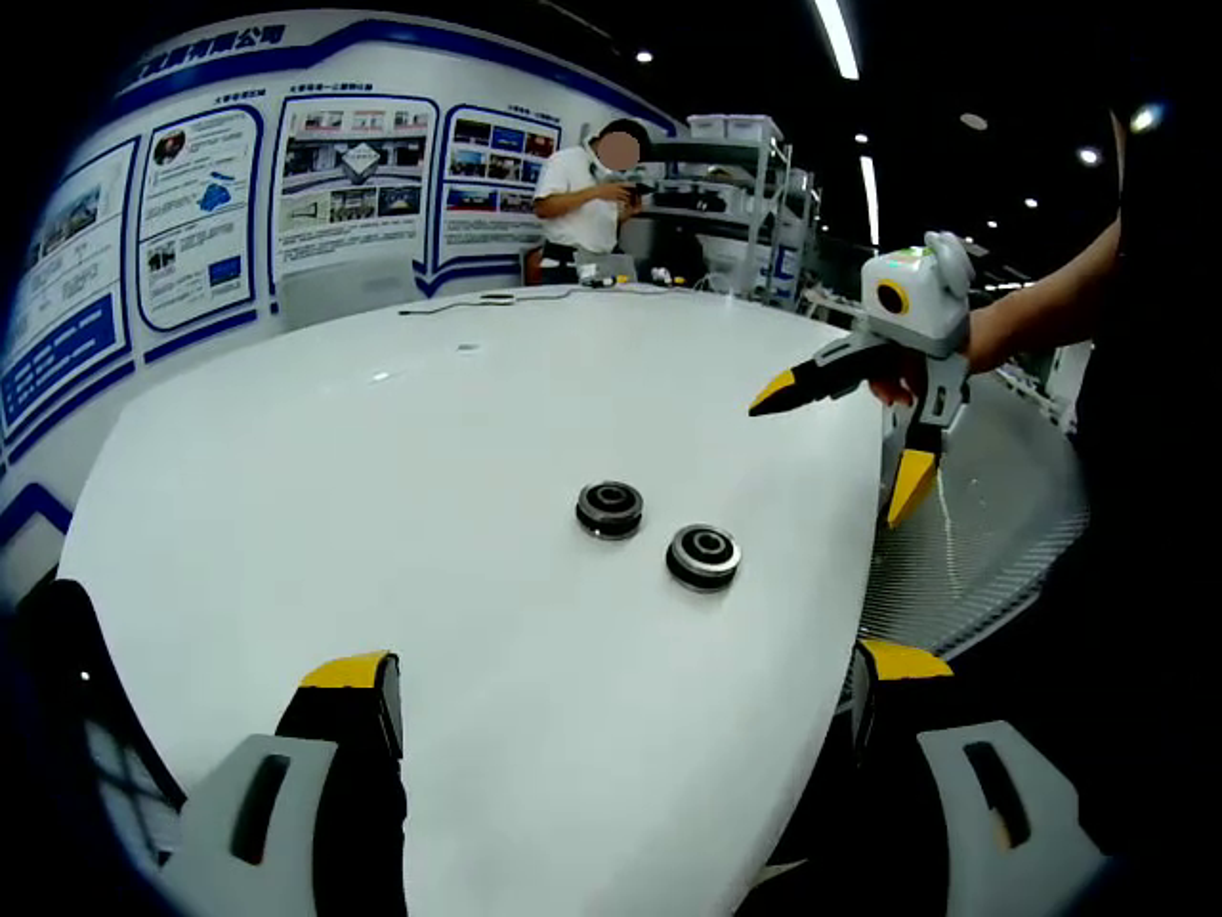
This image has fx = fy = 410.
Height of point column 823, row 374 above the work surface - 4 in.
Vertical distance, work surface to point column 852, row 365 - 5 in.
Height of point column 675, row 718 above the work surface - 0 in.
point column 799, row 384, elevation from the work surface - 4 in.
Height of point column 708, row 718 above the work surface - 0 in.
